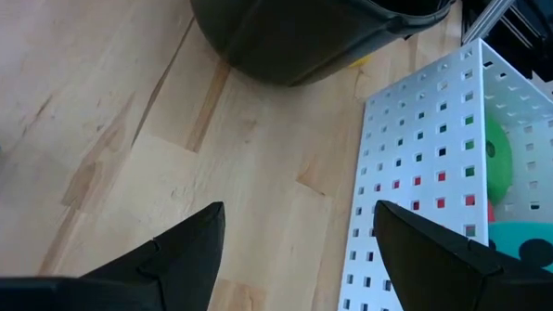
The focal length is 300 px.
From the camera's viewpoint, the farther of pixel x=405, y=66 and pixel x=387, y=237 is pixel x=405, y=66.
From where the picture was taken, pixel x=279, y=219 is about 9.8in away.
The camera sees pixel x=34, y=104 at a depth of 7.3in.
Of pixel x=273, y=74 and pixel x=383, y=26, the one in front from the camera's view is pixel x=383, y=26.
